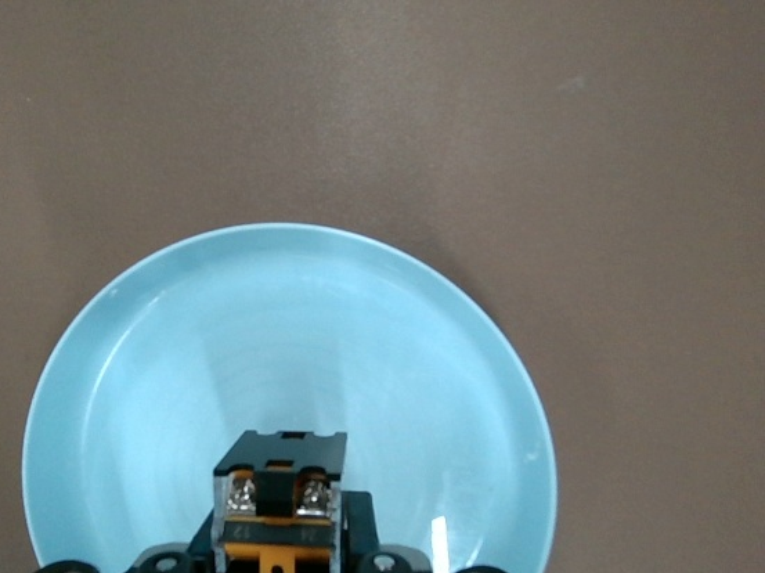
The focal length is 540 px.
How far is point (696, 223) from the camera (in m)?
0.186
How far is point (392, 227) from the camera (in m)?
0.193
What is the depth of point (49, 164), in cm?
19.9
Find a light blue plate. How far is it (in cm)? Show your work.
Pixel: (262, 325)
Opposite edges: (33, 397), (541, 409)
Span in the image = sqrt((541 - 33)^2 + (409 - 397)^2) = 508 px
Actual span: about 17.5 cm
Depth = focal length * actual span / span in the image = 540 * 17.5 / 508 = 18.6 cm
